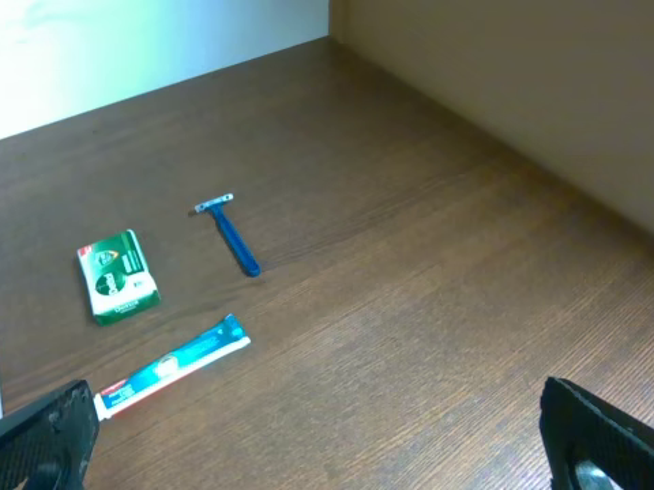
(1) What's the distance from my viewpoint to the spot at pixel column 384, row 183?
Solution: approximately 536 millimeters
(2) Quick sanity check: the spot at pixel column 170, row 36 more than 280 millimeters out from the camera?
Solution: yes
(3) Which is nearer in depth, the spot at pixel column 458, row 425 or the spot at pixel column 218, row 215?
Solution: the spot at pixel column 458, row 425
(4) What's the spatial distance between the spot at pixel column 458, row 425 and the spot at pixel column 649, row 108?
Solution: approximately 369 millimeters
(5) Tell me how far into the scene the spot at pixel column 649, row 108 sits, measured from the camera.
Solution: approximately 452 millimeters
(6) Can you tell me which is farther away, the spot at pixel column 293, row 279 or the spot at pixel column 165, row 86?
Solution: the spot at pixel column 165, row 86
